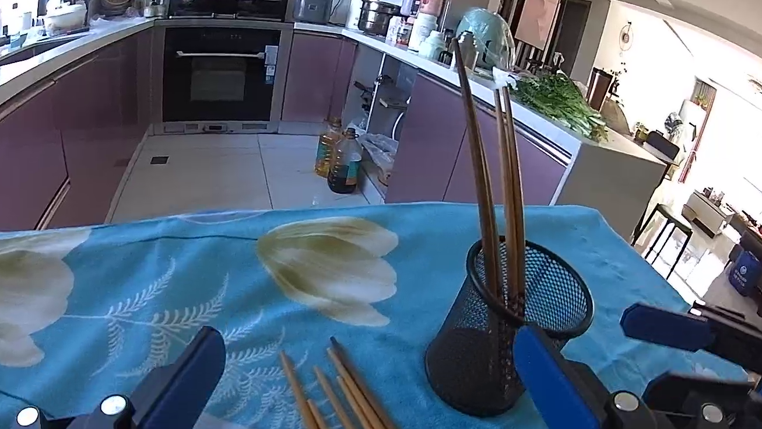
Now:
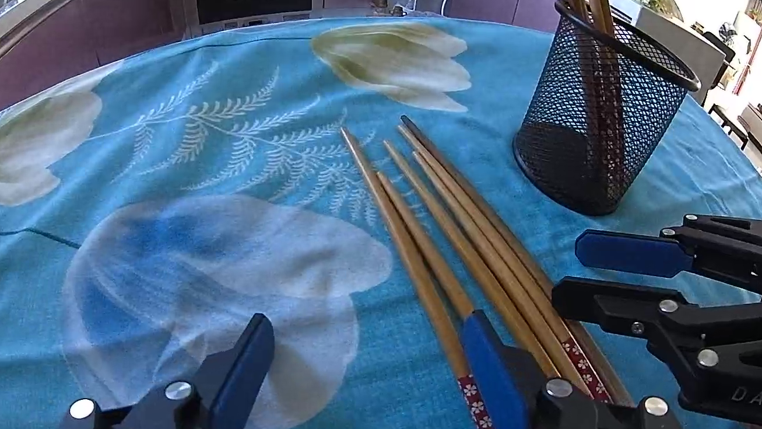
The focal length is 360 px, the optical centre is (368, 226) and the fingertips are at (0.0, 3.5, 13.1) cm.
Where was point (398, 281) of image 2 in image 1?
out of view
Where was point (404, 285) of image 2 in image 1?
out of view
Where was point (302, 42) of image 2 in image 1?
[249, 244]
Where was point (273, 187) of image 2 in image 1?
[227, 407]
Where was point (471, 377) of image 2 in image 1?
out of view
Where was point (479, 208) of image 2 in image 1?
[386, 428]
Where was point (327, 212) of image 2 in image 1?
out of view
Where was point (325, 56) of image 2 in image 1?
[268, 264]
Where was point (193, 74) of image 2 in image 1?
[154, 273]
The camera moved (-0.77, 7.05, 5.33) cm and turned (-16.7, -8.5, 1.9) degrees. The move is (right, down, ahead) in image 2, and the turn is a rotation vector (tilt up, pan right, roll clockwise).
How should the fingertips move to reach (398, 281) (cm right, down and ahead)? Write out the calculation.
Match in image 1: out of view, so can't triangulate
Estimated depth ≈ 14.2 cm
Right of the camera = (x - centre x) * depth / focal length = (398 - 368) * 14.2 / 360 = 1.2 cm
Down from the camera = (y - centre y) * depth / focal length = (281 - 226) * 14.2 / 360 = 2.2 cm
Offset = (right, down, depth) - fingertips = (1.2, 2.2, 14.2) - (0.0, 3.5, 13.1) = (1.2, -1.3, 1.1) cm
Between the fingers? maybe
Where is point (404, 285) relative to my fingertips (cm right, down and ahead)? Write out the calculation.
Match in image 1: out of view, so can't triangulate
Estimated depth ≈ 14.1 cm
Right of the camera = (x - centre x) * depth / focal length = (404 - 368) * 14.1 / 360 = 1.4 cm
Down from the camera = (y - centre y) * depth / focal length = (285 - 226) * 14.1 / 360 = 2.3 cm
Offset = (right, down, depth) - fingertips = (1.4, 2.3, 14.1) - (0.0, 3.5, 13.1) = (1.4, -1.2, 1.0) cm
Between the fingers? maybe
